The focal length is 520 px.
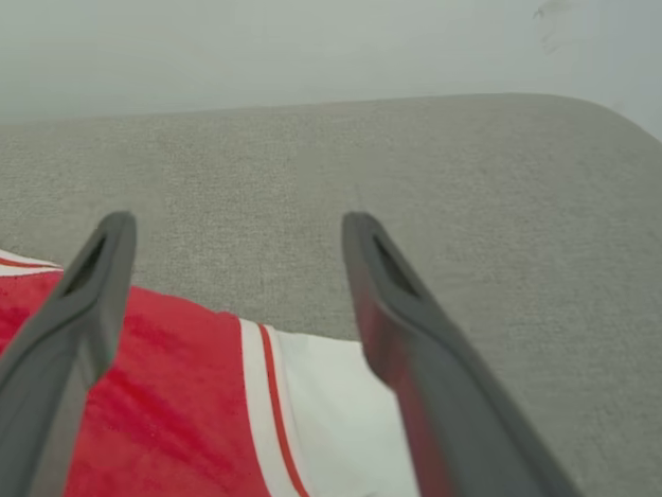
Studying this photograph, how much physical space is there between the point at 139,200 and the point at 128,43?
0.33 m

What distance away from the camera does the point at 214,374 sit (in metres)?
0.22

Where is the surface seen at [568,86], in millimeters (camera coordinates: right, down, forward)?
(290, -202, 680)

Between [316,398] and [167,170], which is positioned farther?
[167,170]

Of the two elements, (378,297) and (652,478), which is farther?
(652,478)

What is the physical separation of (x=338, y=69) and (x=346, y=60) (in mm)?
14

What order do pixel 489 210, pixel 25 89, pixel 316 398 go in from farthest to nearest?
pixel 25 89
pixel 489 210
pixel 316 398

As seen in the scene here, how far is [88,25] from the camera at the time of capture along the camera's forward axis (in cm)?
53.4

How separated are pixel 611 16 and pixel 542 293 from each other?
487 mm

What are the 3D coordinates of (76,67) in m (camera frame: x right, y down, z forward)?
(-0.305, -0.219, 0.563)

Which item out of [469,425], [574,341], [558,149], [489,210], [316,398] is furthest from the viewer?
[558,149]

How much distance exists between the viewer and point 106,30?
0.54 m

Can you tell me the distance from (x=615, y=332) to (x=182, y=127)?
0.33 meters

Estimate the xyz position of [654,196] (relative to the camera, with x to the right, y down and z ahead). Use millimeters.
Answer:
(209, -36, 376)

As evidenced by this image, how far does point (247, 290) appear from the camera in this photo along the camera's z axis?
0.28 metres

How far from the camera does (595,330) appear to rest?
0.28m

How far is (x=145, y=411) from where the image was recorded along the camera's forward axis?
8.19 inches

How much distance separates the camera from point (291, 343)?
9.50 inches

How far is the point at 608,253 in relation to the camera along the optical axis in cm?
32.5

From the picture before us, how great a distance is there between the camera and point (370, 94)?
64.8 centimetres

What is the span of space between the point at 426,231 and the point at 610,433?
5.24 inches

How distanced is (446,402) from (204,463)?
14.9cm

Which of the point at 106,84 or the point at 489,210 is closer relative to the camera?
the point at 489,210
